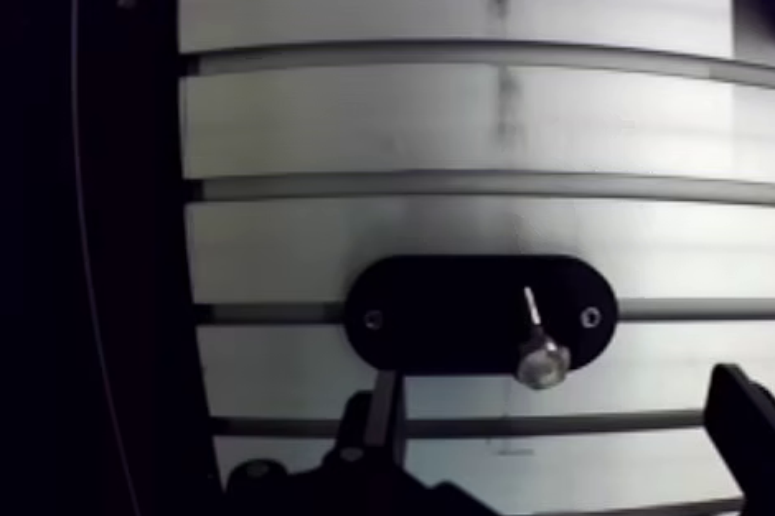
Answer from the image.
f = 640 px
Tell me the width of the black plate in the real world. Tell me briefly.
The black plate: about 4 cm.
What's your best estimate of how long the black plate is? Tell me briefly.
My estimate is 10 cm.
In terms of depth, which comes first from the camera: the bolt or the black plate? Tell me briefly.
It's the bolt.
